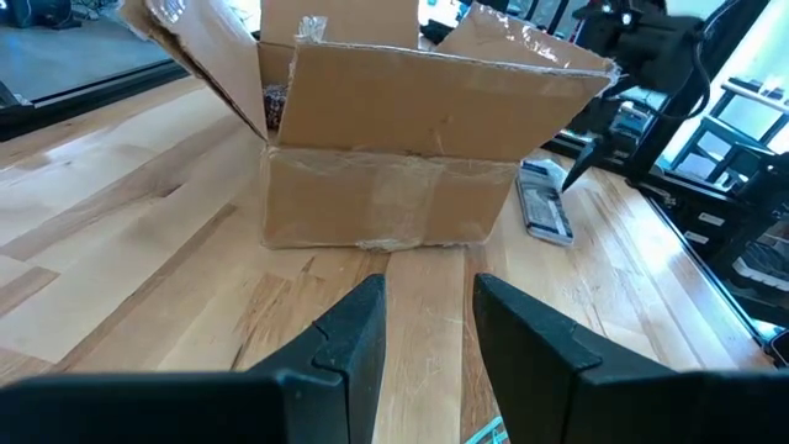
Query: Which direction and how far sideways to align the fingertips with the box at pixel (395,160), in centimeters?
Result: left 1.3
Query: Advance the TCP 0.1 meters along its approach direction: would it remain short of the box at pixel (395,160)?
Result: yes
